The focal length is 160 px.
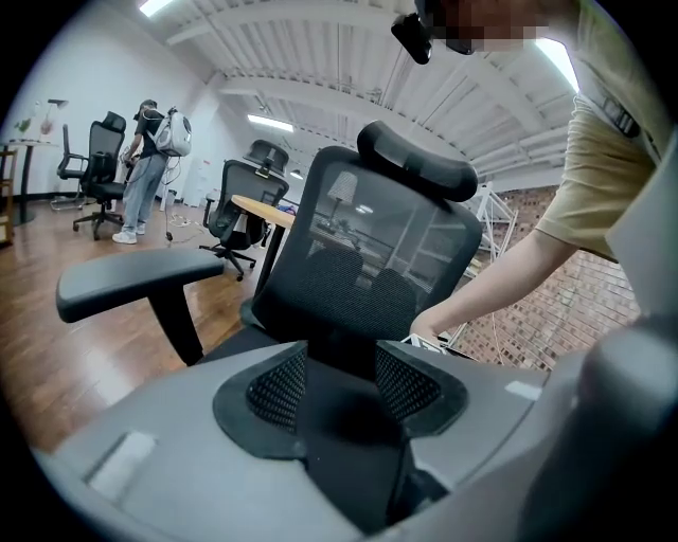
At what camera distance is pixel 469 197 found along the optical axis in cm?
34.3

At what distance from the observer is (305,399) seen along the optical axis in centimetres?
27.7

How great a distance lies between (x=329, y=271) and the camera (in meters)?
0.376

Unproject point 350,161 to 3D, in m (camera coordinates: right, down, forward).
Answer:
(0.026, -0.287, 0.389)

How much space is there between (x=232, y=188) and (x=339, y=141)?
12.639 feet

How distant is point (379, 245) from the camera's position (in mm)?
381

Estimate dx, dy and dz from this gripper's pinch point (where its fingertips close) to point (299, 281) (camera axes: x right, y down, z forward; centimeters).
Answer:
(-10.7, -1.8, 26.5)

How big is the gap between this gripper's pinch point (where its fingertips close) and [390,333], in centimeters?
29.9

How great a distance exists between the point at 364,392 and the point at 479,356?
1.727 metres

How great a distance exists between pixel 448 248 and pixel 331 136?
4.583 metres

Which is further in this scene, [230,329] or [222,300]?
[222,300]

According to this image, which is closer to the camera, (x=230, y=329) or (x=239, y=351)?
(x=239, y=351)

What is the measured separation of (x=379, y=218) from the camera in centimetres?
38.5

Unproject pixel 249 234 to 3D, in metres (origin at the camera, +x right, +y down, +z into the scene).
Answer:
(-0.767, -0.267, 1.223)

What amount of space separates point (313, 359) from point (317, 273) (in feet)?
0.803

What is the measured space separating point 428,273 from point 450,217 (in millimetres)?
173

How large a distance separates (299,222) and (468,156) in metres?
3.347

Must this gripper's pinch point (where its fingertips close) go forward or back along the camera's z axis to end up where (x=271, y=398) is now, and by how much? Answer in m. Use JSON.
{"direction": "back", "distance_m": 0.048}

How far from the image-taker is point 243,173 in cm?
90.7

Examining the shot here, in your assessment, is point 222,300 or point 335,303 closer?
point 335,303

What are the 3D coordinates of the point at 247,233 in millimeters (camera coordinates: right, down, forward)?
(-774, -272, 1200)

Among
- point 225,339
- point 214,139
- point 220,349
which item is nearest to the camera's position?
point 220,349

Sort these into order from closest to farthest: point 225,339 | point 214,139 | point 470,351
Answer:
point 225,339, point 470,351, point 214,139

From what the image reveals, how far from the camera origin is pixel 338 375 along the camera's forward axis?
0.379m

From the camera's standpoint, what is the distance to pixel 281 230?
1.072 metres

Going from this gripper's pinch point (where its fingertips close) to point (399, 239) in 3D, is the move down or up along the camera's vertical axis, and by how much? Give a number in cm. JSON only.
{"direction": "up", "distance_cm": 11.9}

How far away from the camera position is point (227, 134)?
2817 millimetres
